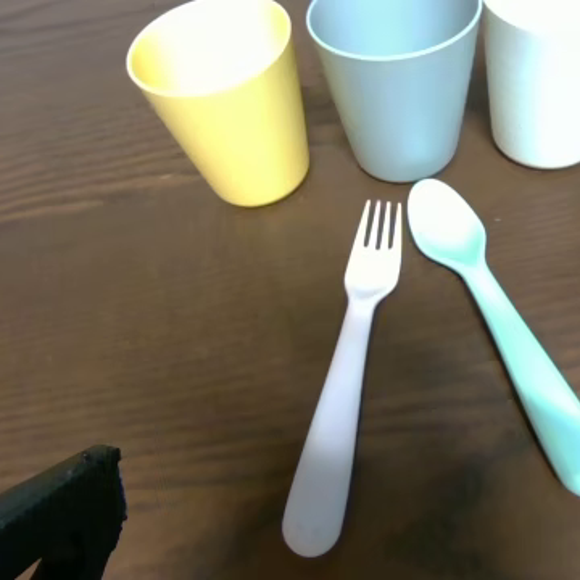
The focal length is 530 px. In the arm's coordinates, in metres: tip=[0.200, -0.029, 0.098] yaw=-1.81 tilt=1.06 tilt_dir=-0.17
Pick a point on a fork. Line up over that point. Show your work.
Fork: at (316, 505)
Where the gripper would land: (400, 558)
Error right in the picture: about -0.030 m
Error up in the picture: about 0.017 m
Picture right, in the arm's axes = (cos(yaw), sin(yaw)) = (cos(-1.81), sin(-1.81)) = (-0.237, -0.972)
Picture up, in the arm's axes = (-sin(yaw), cos(yaw)) = (0.972, -0.237)
Move = error right * picture right + error up * picture up = -0.030 * (-0.237, -0.972) + 0.017 * (0.972, -0.237) = (0.024, 0.025) m
Target = tip + move = (0.200, -0.029) + (0.024, 0.025) = (0.224, -0.004) m
Distance to move = sqrt(0.024^2 + 0.025^2) = 0.035 m
Lined up before moving (within 0.02 m)? 0.035 >= 0.02, so no
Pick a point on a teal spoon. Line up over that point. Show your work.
Teal spoon: at (448, 231)
Where the gripper would land: (400, 558)
Error right in the picture: about 0.028 m
Error up in the picture: about 0.141 m
Picture right, in the arm's axes = (cos(yaw), sin(yaw)) = (cos(-1.81), sin(-1.81)) = (-0.237, -0.972)
Picture up, in the arm's axes = (-sin(yaw), cos(yaw)) = (0.972, -0.237)
Move = error right * picture right + error up * picture up = 0.028 * (-0.237, -0.972) + 0.141 * (0.972, -0.237) = (0.130, -0.061) m
Target = tip + move = (0.200, -0.029) + (0.130, -0.061) = (0.330, -0.090) m
Distance to move = sqrt(0.130^2 + (-0.061)^2) = 0.144 m
Lined up before moving (within 0.02 m)? 0.144 >= 0.02, so no
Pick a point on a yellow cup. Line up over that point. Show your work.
Yellow cup: at (211, 63)
Where the gripper would land: (400, 558)
Error right in the picture: about -0.086 m
Error up in the picture: about 0.221 m
Picture right, in the arm's axes = (cos(yaw), sin(yaw)) = (cos(-1.81), sin(-1.81)) = (-0.237, -0.972)
Picture up, in the arm's axes = (-sin(yaw), cos(yaw)) = (0.972, -0.237)
Move = error right * picture right + error up * picture up = -0.086 * (-0.237, -0.972) + 0.221 * (0.972, -0.237) = (0.235, 0.031) m
Target = tip + move = (0.200, -0.029) + (0.235, 0.031) = (0.435, 0.002) m
Distance to move = sqrt(0.235^2 + 0.031^2) = 0.237 m
Lined up before moving (within 0.02 m)? 0.237 >= 0.02, so no
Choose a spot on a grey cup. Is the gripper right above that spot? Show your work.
Grey cup: at (395, 42)
Where the gripper would land: (400, 558)
Error right in the picture: about 0.008 m
Error up in the picture: about 0.237 m
Picture right, in the arm's axes = (cos(yaw), sin(yaw)) = (cos(-1.81), sin(-1.81)) = (-0.237, -0.972)
Picture up, in the arm's axes = (-sin(yaw), cos(yaw)) = (0.972, -0.237)
Move = error right * picture right + error up * picture up = 0.008 * (-0.237, -0.972) + 0.237 * (0.972, -0.237) = (0.228, -0.064) m
Target = tip + move = (0.200, -0.029) + (0.228, -0.064) = (0.428, -0.093) m
Distance to move = sqrt(0.228^2 + (-0.064)^2) = 0.237 m
Lined up (within 0.02 m)? 0.237 >= 0.02, so no
